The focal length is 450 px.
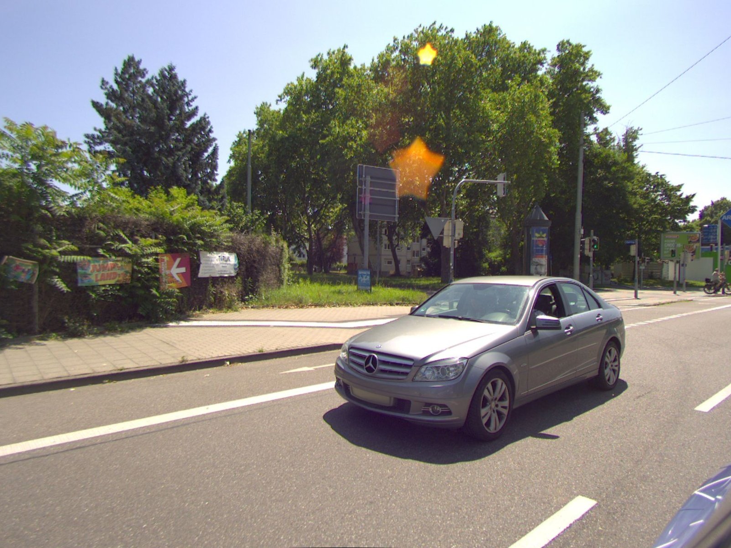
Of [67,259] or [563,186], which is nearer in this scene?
[67,259]

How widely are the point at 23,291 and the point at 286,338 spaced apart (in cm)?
483

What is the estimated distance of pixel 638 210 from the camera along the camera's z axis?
46.8 meters

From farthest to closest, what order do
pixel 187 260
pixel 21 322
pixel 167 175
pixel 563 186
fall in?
pixel 563 186, pixel 167 175, pixel 187 260, pixel 21 322

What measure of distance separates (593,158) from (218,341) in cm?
5014

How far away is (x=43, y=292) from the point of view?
8.25m

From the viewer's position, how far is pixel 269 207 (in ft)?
182

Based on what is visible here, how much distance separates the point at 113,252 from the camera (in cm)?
955

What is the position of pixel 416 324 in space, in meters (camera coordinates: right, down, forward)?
(0.55, 0.52, 4.94)

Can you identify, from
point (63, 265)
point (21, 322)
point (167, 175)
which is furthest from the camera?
point (167, 175)

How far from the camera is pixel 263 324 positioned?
1084 centimetres

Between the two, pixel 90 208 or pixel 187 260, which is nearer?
pixel 90 208

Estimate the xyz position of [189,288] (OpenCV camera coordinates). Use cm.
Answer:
(-468, 37, 1180)

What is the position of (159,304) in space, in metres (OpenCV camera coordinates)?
(-4.91, 0.70, 10.56)

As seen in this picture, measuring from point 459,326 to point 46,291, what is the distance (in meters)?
7.89

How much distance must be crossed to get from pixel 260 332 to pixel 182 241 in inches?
137

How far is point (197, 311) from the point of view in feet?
39.6

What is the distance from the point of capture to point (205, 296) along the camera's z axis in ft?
41.2

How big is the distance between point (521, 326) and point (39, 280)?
8.48 metres

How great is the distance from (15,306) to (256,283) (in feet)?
24.8

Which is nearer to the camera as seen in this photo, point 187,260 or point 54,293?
point 54,293

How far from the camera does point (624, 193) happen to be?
47041 millimetres

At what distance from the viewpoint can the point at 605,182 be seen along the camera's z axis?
46409 millimetres
